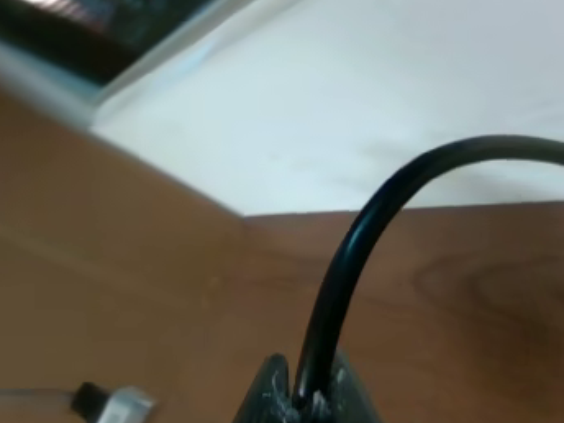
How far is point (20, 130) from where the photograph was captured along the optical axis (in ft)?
3.06

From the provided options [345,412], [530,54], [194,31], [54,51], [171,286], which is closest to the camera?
[345,412]

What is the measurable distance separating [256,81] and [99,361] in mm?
647

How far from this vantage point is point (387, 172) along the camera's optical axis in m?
0.66

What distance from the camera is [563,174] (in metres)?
0.51

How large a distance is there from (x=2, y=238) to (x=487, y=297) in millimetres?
779

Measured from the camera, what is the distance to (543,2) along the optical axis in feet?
1.12

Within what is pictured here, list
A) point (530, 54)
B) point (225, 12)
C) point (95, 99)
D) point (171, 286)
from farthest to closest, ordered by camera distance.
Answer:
point (171, 286) > point (95, 99) > point (225, 12) > point (530, 54)

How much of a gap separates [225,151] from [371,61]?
38.5 centimetres

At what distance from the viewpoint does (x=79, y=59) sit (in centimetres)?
87.0

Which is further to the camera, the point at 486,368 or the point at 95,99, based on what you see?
the point at 95,99

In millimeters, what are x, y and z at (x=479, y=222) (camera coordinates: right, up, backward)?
(240, -13, -639)

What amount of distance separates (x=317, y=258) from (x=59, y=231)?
465 mm

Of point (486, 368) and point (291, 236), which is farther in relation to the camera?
point (291, 236)

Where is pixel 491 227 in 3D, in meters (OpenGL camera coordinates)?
(0.247, -0.018, -0.622)

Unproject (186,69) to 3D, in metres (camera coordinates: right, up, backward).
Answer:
(-0.113, 0.168, -0.630)

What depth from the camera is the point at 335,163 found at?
0.69 m

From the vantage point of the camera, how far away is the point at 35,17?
2.626 ft

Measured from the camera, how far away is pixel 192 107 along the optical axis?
0.71 meters

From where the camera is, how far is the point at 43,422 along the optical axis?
3.038 ft

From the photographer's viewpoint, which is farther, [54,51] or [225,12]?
[54,51]

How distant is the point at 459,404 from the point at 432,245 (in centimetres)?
20.6

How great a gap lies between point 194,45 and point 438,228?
37.6 cm
